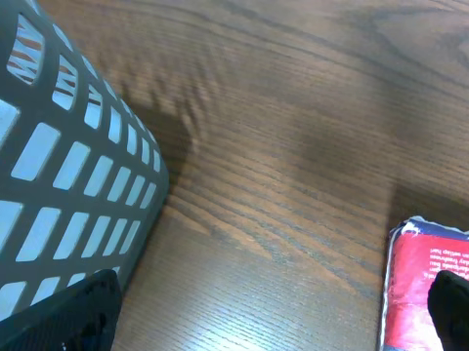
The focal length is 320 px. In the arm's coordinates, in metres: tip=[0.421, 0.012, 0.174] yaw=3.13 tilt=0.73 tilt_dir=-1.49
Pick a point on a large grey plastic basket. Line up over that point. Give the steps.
Large grey plastic basket: at (63, 171)
Going straight down, the gripper lands at: (289, 272)
Gap right in the image ~ -0.104 m
Gap up in the image ~ 0.049 m
Image right, in the arm's axes = (cos(yaw), sin(yaw)) = (cos(3.13), sin(3.13)) = (-1.000, 0.012)
Image up, in the arm's axes = (-sin(yaw), cos(yaw)) = (-0.012, -1.000)
Move = gap right * image right + gap up * image up = -0.104 * (-1.000, 0.012) + 0.049 * (-0.012, -1.000) = (0.103, -0.050) m
New position = tip + move = (0.421, 0.012) + (0.103, -0.050) = (0.524, -0.038) m
Length of the move = sqrt(0.103**2 + (-0.050)**2) = 0.114 m
Lined up already (within 0.02 m)? 0.114 >= 0.02, so no
